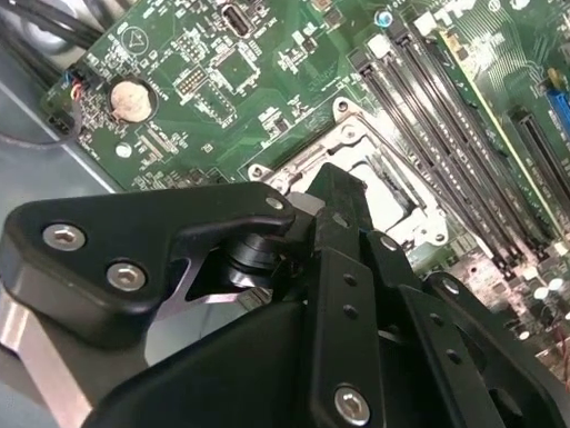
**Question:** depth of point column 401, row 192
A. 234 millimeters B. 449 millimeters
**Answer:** A

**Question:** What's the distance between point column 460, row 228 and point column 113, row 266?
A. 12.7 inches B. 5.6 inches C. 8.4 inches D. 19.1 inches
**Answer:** C

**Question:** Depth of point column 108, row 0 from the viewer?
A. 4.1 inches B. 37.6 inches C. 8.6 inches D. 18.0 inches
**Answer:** C

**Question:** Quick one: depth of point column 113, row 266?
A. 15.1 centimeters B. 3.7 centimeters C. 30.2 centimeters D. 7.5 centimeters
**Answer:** D

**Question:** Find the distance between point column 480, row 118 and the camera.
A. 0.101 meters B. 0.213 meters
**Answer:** B

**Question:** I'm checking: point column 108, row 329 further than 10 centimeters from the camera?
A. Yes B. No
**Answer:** B

